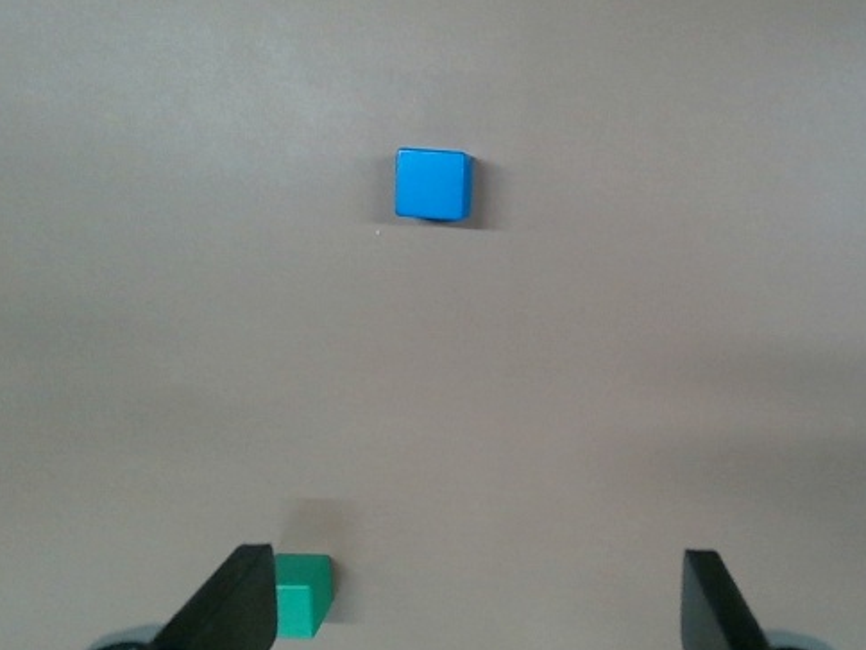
From the image, the width of the block at (433, 178) is estimated at 55 mm.
The estimated depth of the block at (433, 178) from the camera is 502 mm.
